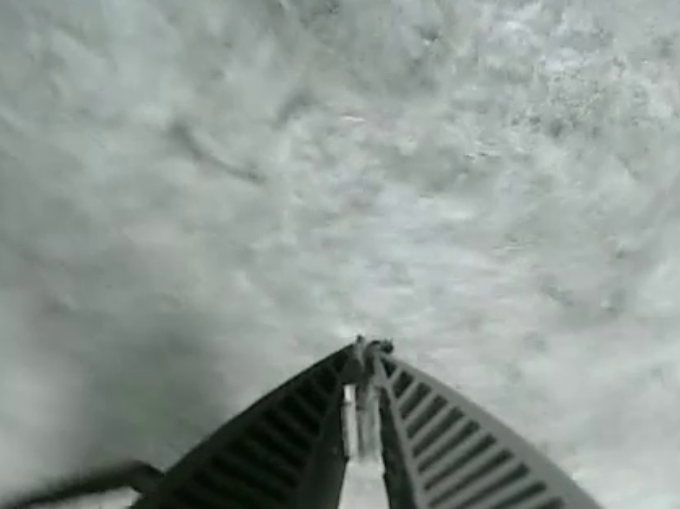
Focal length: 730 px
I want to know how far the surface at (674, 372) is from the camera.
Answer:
0.190 m
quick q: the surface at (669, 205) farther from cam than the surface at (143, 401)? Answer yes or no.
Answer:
no
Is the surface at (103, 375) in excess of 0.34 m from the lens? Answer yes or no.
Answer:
no
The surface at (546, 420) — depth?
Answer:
0.201 m
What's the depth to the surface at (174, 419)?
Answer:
0.214 m
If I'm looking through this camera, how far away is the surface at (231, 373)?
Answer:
0.205 m
